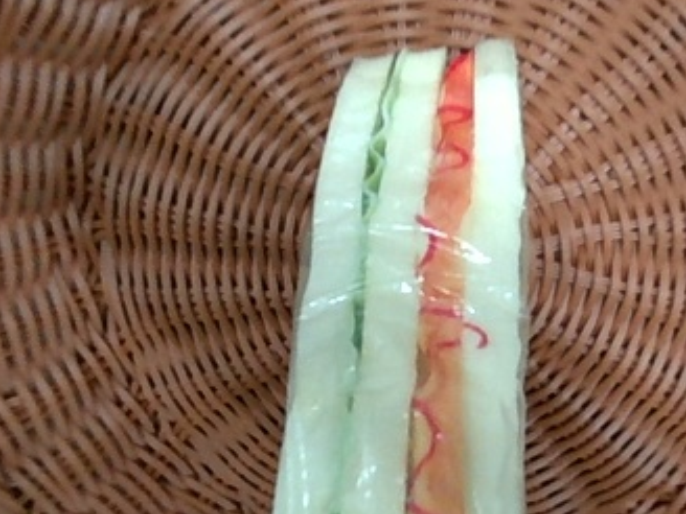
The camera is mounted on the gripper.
### camera to the spot at (174, 295) distance pls
(in centimetres)
26.4 centimeters.

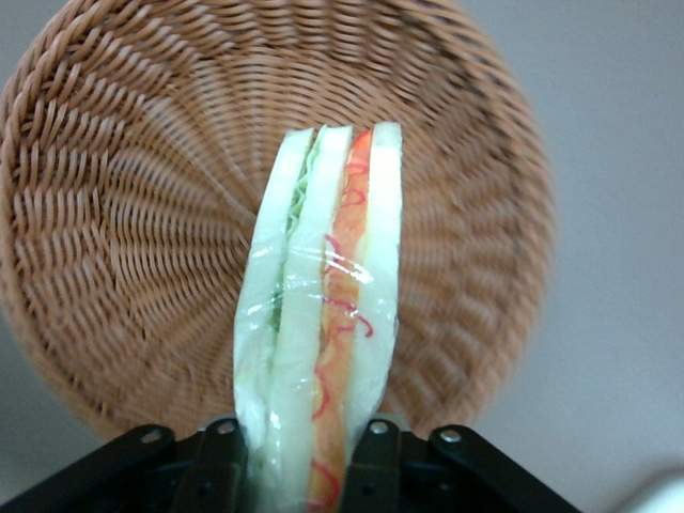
### camera to the spot at (417, 44) distance pls
(in centimetres)
20.5 centimeters.

